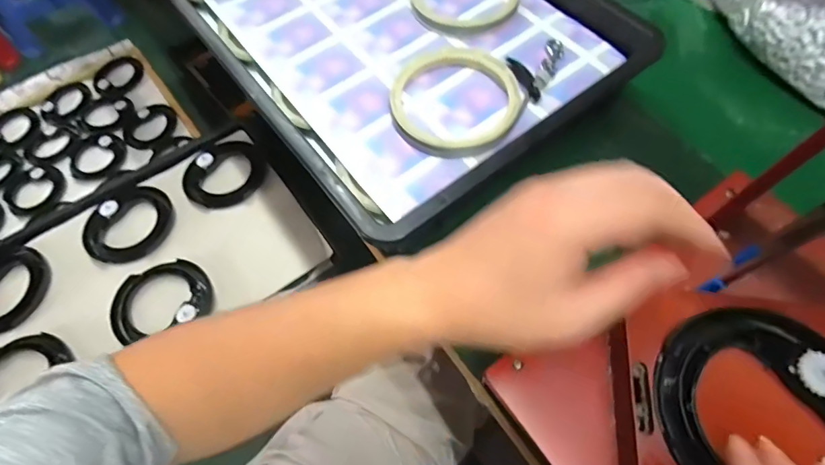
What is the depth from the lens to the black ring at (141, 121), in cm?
107.0
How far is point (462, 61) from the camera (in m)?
0.398
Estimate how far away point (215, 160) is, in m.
0.699
